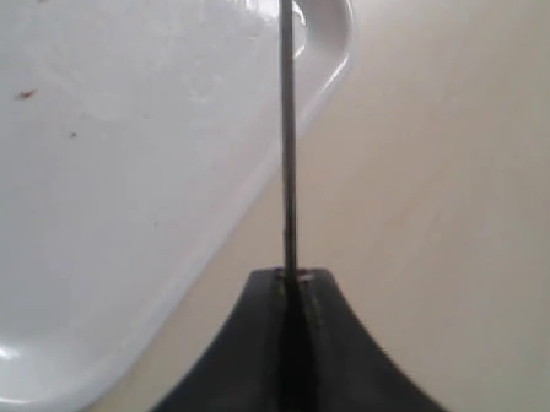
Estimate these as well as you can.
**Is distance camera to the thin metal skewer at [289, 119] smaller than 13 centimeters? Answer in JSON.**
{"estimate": false}

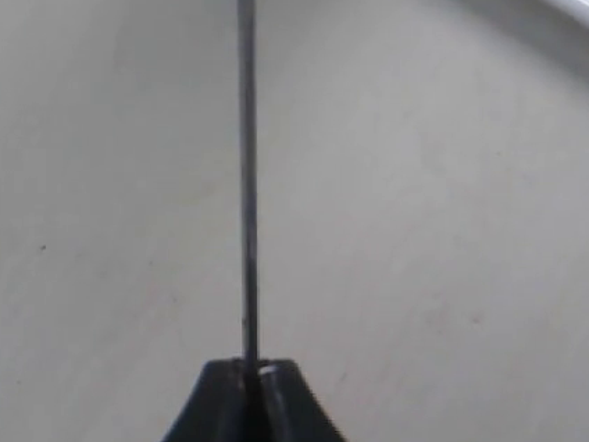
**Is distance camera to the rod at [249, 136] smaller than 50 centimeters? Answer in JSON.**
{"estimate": true}

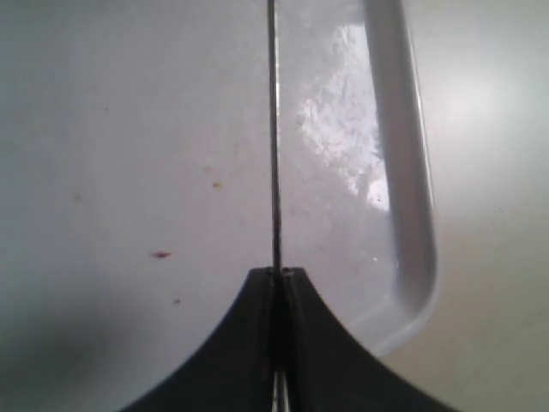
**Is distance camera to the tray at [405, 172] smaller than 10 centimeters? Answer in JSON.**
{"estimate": false}

